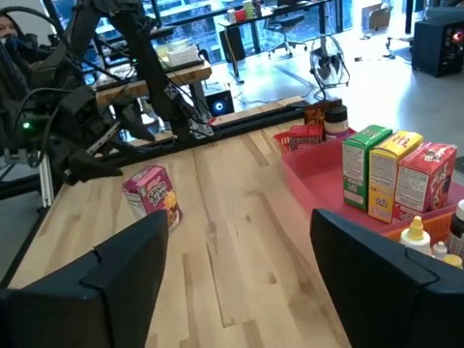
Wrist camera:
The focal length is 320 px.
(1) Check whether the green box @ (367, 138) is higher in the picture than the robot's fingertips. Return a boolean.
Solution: True.
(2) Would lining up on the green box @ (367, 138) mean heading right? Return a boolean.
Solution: True
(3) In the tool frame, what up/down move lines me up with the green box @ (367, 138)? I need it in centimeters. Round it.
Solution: 6 cm down.
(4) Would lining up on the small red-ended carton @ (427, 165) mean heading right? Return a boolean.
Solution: True
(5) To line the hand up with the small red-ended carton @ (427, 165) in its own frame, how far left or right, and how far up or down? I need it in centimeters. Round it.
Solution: 25 cm right, then 7 cm down.
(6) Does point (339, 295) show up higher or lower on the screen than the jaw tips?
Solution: Lower.
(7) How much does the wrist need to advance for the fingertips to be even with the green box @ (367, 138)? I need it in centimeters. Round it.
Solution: Approximately 37 cm.
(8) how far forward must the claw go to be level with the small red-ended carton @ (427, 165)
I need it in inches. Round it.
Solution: Approximately 11 in.
